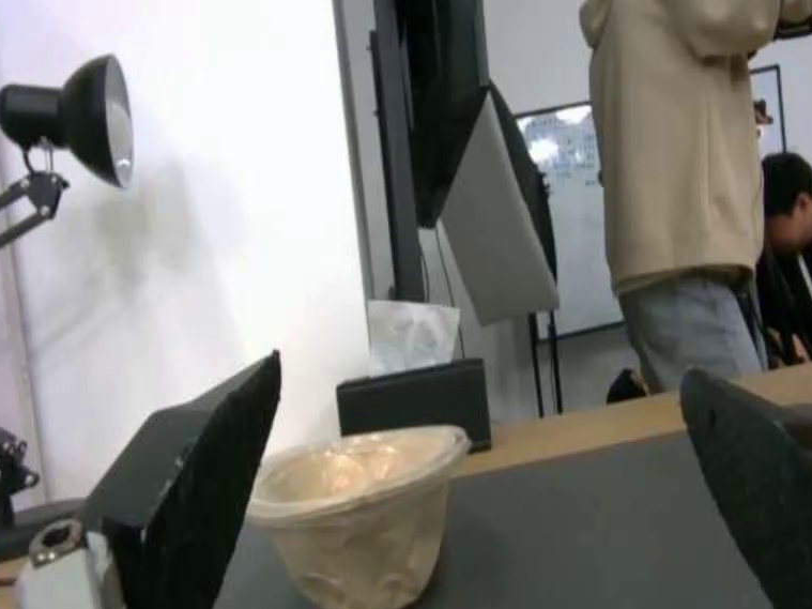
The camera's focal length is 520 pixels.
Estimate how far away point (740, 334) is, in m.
1.197
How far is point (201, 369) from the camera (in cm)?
84.6
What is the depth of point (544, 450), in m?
0.610
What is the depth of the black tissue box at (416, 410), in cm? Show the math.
Real span ≈ 19.2 cm
Endpoints: (339, 418), (487, 403)
Span in pixels = √((487 - 339)² + (418 - 403)²) = 149 px
Depth = focal length × real span / span in pixels = 520 × 19.2 / 149 = 67.0 cm
